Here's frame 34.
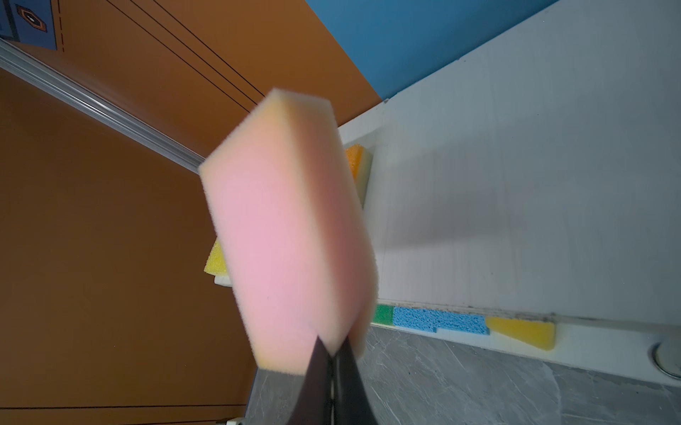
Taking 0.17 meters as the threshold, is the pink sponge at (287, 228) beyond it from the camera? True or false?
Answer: False.
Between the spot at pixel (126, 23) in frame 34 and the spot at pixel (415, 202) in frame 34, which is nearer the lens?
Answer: The spot at pixel (415, 202) in frame 34, I think.
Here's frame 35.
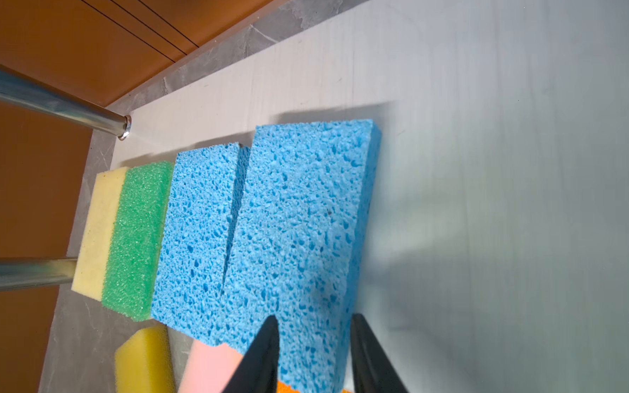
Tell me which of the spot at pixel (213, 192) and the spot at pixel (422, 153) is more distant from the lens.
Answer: It's the spot at pixel (213, 192).
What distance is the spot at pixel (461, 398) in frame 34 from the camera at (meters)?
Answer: About 0.382 meters from the camera.
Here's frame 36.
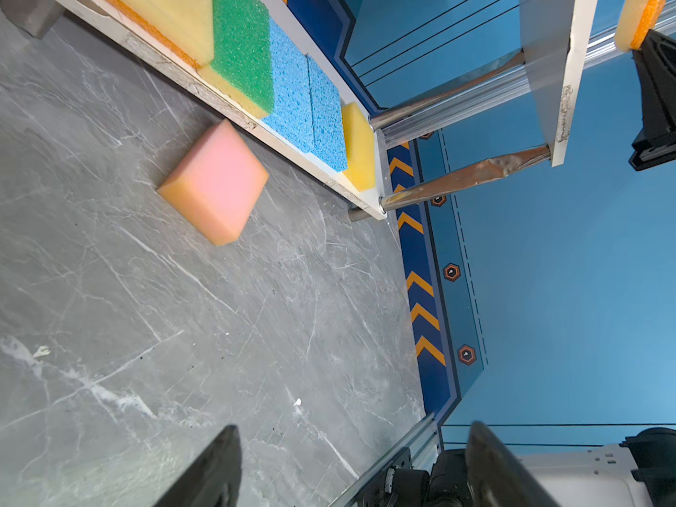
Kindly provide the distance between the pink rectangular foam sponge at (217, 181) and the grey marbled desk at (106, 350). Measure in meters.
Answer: Approximately 0.155 meters.
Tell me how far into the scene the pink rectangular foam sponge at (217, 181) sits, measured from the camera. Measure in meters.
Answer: Maybe 0.307 meters.
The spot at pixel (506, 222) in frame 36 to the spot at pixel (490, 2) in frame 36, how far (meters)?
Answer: 0.434 meters
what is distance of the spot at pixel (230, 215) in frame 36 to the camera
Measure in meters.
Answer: Depth: 0.311 meters.
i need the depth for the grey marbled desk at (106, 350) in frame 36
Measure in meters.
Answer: I'd estimate 0.231 meters.
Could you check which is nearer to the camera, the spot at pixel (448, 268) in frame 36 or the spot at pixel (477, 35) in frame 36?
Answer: The spot at pixel (477, 35) in frame 36 is closer.
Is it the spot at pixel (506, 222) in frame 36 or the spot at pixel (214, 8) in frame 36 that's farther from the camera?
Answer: That would be the spot at pixel (506, 222) in frame 36.
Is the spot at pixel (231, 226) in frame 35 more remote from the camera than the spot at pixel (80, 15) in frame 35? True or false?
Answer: False.
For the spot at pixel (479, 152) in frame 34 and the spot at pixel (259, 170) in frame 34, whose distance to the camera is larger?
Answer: I'd go with the spot at pixel (479, 152) in frame 34.
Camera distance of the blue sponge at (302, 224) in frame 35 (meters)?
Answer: 0.121 meters or so.
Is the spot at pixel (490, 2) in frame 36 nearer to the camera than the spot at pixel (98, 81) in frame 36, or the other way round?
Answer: The spot at pixel (98, 81) in frame 36 is closer.
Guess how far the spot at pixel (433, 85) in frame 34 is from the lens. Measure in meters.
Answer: Close to 0.221 meters.
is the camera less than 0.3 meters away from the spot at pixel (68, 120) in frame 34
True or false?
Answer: False.
